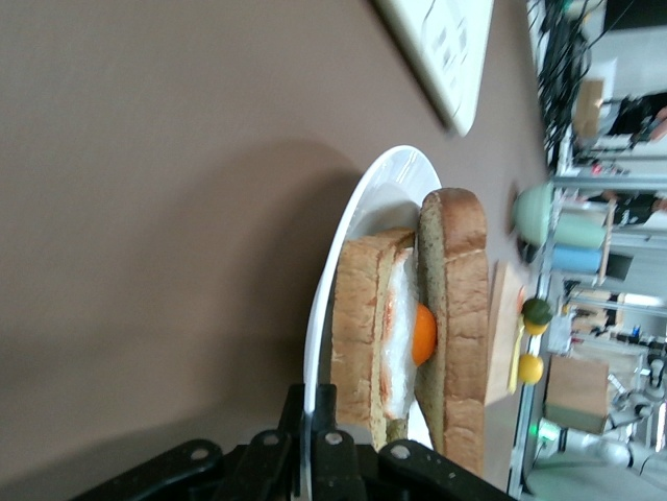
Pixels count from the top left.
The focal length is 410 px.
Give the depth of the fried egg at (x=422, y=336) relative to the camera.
19.4 cm

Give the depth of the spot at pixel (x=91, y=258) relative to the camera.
12.0 cm

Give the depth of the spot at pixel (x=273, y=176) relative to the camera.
18.5 cm

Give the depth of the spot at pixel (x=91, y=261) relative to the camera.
12.0 cm

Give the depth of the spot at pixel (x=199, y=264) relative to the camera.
15.4 cm

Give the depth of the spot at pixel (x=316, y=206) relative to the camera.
21.6 cm

